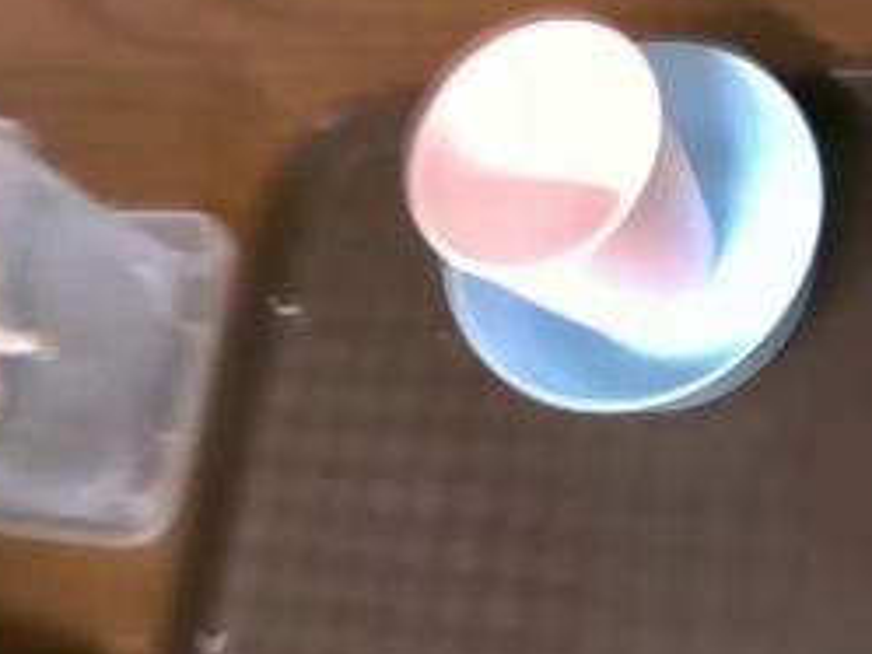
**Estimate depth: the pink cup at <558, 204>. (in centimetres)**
31.4cm

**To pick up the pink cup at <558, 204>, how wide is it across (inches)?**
3.5in

